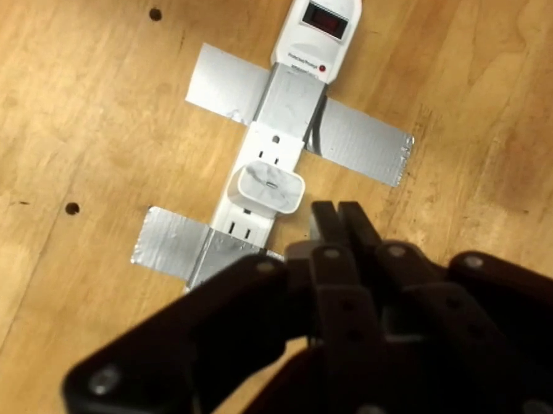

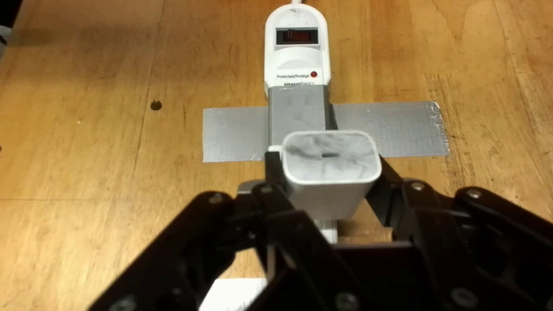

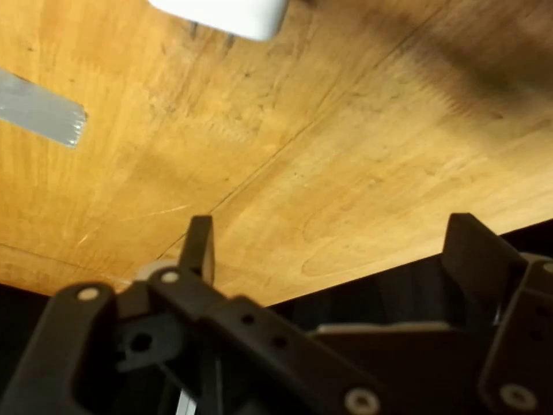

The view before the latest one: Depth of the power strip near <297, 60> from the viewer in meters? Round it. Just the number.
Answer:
0.24
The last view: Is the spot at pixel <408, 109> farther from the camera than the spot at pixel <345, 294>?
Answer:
no
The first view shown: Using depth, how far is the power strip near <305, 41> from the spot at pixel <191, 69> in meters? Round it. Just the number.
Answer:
0.09
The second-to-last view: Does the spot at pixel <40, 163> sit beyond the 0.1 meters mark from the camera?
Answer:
yes
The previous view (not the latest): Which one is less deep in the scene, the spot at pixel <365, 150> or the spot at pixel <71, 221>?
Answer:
spot at pixel <365, 150>
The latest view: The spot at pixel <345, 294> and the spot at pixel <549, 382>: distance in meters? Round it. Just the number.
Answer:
0.36
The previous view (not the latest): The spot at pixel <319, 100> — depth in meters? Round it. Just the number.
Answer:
0.23
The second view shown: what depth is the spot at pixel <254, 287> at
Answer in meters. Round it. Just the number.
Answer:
0.21
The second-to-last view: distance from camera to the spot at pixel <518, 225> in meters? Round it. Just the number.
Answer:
0.10
